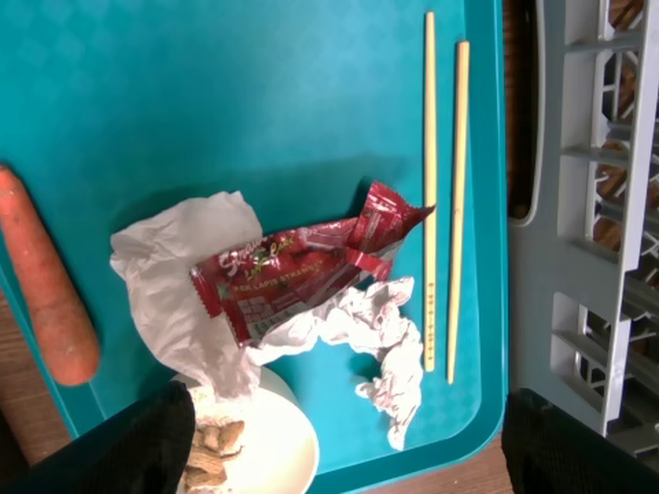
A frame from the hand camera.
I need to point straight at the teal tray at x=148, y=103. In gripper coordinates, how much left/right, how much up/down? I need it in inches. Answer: 4.3 in to the left; 1.4 in up
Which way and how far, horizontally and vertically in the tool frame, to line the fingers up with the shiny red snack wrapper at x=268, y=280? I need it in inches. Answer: 1.8 in to the left; 2.1 in down
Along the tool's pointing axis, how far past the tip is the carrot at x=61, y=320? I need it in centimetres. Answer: 13.2 cm
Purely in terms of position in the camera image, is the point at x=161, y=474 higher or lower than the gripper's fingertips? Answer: lower
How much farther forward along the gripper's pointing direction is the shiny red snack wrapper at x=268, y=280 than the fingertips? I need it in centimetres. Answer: 14.6 cm
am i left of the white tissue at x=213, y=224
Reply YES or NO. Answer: NO
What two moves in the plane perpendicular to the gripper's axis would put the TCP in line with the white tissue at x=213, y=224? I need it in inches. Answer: 3.1 in to the left; 1.1 in down
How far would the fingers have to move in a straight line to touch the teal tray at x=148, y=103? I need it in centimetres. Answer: 21.3 cm
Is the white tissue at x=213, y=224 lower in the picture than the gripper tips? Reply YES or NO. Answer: NO
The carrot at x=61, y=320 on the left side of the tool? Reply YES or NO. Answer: YES
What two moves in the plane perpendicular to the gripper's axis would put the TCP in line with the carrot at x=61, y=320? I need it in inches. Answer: 6.3 in to the left; 2.8 in down
